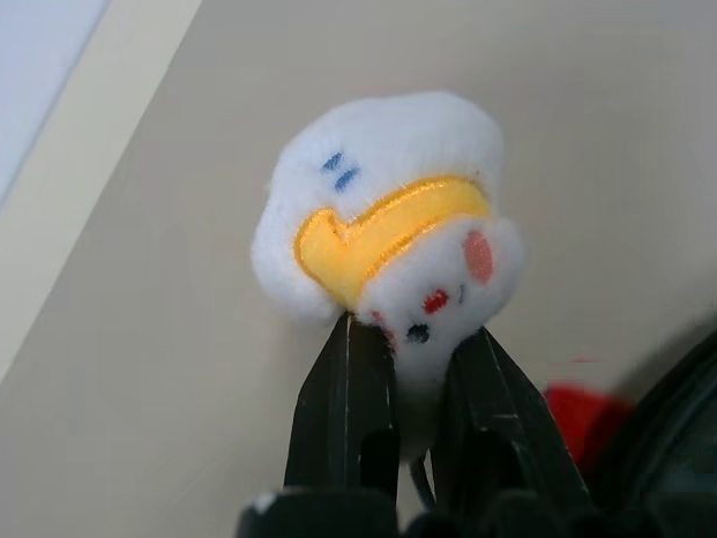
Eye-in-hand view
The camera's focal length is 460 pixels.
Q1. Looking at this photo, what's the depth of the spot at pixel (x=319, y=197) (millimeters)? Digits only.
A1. 81

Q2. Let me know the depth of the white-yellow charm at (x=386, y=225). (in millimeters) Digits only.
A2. 73

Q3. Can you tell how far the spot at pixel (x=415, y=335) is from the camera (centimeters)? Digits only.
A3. 6.9

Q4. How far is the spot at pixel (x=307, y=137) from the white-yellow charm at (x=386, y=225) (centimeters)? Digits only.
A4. 2.8

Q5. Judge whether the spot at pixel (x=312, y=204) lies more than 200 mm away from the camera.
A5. nope

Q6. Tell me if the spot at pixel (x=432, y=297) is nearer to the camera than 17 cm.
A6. yep

